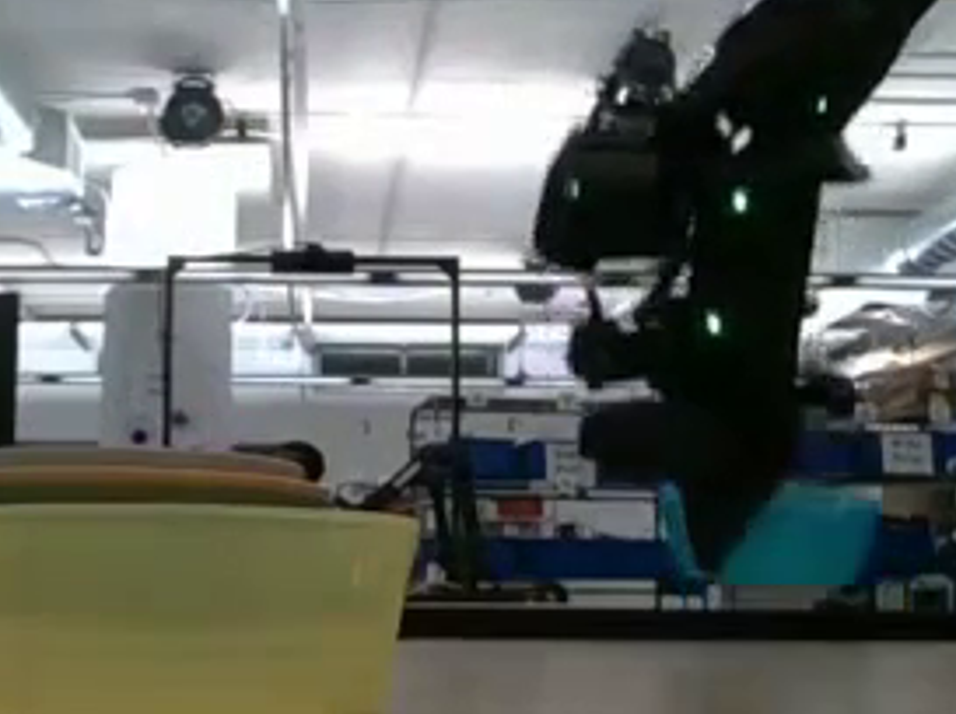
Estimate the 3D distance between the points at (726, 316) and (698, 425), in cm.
6.5
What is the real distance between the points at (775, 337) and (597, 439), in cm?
10.0
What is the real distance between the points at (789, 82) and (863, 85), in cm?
5.2
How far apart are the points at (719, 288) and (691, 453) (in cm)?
9.2
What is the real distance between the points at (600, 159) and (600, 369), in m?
0.106
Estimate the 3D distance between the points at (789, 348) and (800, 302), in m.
0.022
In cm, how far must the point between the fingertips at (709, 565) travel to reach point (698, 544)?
1.6
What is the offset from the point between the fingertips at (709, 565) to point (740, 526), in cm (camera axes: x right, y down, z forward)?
0.9, -2.2, -2.3
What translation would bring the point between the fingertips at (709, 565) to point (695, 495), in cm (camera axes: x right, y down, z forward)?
-1.4, -3.8, -1.9
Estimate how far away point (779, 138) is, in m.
0.552
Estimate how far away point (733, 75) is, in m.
0.522
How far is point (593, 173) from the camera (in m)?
0.573
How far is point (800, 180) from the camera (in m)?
0.521
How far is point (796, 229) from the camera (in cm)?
53.0
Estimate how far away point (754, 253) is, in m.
0.532
